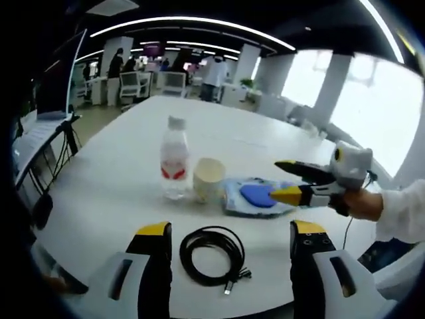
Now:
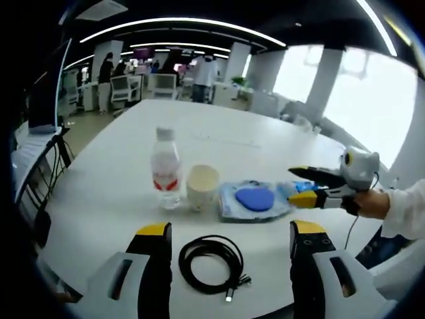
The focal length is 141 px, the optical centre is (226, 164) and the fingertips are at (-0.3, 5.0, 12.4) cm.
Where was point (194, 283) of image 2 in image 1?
[194, 274]
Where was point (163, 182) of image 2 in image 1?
[171, 170]
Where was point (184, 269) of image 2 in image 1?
[185, 260]
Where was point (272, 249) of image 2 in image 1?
[274, 245]
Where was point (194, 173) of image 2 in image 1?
[201, 165]
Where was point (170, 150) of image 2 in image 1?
[180, 139]
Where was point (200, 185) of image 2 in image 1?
[207, 176]
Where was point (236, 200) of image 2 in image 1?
[241, 195]
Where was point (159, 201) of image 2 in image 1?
[165, 191]
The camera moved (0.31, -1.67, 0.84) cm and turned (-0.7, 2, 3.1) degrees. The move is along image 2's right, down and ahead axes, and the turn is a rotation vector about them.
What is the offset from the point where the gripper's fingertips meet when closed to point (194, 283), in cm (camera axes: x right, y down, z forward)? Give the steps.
Same point in image 1: (194, 274)
Lens distortion: too large to triangulate
Depth by eye ~ 16.1 cm
Right of the camera ~ -5.1 cm
Down from the camera ~ 19.0 cm
Offset = (right, down, depth) - fingertips = (-5.1, 19.0, 16.1) - (-0.3, 5.0, 12.4) = (-4.8, 14.0, 3.7) cm
If I closed now, would that point be between the fingertips? no
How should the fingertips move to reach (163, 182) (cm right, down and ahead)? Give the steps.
Same point in image 1: (171, 170)
Lens distortion: small
Without the rotation = (171, 170) rotated by (0.7, -2, -3.1) degrees = (166, 171)
Disparity in y = 171 - 182 = -11 px
Pixels from centre = 171 - 164 = 7 px
Depth = (focal length * move down - pixels from centre * move ahead) / disparity = (141 * (-1.67) - 7 * 0.84) / (-11) = (-235.47 - 5.88) / (-11) = -241.35 / (-11) = 21.9 cm
Right of the camera ~ -10.5 cm
Down from the camera ~ 3.0 cm
Offset = (right, down, depth) - fingertips = (-10.5, 3.0, 21.9) - (-0.3, 5.0, 12.4) = (-10.2, -2.0, 9.5) cm
If I closed now, would that point be between the fingertips? no
